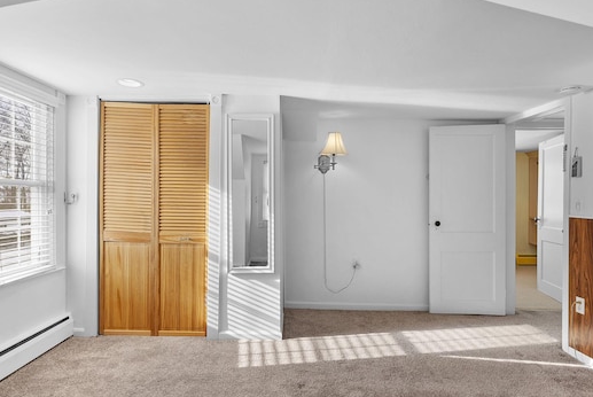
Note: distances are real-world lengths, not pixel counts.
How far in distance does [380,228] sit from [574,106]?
88.2 inches

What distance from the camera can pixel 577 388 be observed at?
9.25 ft

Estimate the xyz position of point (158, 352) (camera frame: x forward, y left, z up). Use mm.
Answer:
(3350, 1159, -1299)

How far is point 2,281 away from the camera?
2.96 meters

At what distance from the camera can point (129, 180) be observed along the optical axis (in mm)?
3776

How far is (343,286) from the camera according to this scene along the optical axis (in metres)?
4.80

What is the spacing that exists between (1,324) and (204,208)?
1771 millimetres

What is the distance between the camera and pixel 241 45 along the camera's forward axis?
249 centimetres

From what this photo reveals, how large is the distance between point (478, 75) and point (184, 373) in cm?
314

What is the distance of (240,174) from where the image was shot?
3.72m

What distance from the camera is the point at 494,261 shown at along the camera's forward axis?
4571 mm

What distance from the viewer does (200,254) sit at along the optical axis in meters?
3.77

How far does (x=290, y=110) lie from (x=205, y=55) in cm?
165

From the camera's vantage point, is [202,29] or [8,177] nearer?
[202,29]

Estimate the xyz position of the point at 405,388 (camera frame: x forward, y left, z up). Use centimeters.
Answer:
(276, -75, -131)

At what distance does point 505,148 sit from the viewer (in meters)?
4.58

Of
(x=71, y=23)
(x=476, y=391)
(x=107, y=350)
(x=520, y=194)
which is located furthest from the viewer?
(x=520, y=194)

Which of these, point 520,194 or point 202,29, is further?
point 520,194

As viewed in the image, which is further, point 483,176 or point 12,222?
point 483,176

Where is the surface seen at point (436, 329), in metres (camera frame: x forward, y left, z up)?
(4.04, -1.41, -1.33)

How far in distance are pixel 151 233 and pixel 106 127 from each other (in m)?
1.09

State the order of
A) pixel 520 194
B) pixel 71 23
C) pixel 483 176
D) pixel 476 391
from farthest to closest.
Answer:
pixel 520 194, pixel 483 176, pixel 476 391, pixel 71 23

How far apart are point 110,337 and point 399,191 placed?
3444mm
